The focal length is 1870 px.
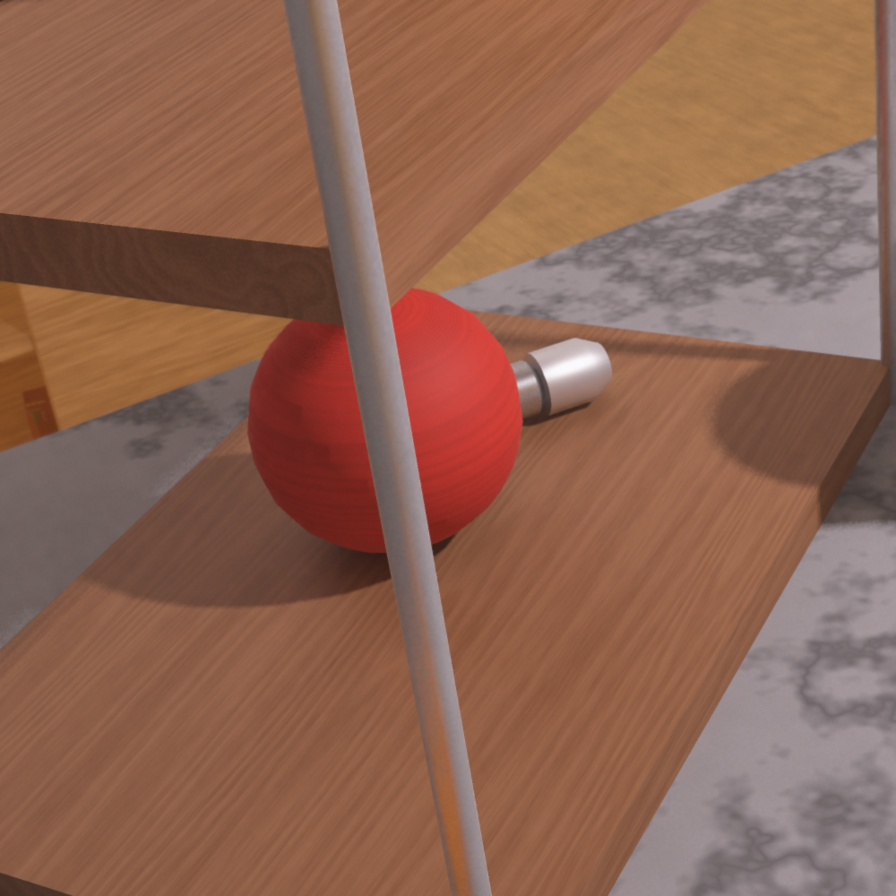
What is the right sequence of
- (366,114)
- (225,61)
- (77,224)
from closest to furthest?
(77,224)
(366,114)
(225,61)

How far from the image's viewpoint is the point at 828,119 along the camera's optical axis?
3.119 m

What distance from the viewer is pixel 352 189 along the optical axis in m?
0.298

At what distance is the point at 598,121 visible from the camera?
3.249m

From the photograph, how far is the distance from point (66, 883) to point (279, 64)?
0.210 metres

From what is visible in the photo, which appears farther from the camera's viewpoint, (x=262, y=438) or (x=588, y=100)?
(x=262, y=438)

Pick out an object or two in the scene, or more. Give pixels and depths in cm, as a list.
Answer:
- plug [562,376]: 61.0 cm

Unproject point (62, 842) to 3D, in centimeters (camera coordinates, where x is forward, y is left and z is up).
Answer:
(47.7, 9.8, -10.1)

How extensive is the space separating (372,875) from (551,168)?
2.722m

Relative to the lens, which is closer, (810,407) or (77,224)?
(77,224)

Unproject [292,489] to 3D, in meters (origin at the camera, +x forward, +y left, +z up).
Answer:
(0.537, 0.045, -0.012)

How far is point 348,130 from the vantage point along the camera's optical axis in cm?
29.4

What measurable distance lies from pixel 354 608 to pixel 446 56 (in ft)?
0.687

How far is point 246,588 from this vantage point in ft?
1.843

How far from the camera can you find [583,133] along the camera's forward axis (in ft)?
10.545

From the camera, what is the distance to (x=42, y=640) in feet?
1.816

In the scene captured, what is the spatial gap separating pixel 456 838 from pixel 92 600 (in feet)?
0.744

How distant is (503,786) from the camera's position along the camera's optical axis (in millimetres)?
472
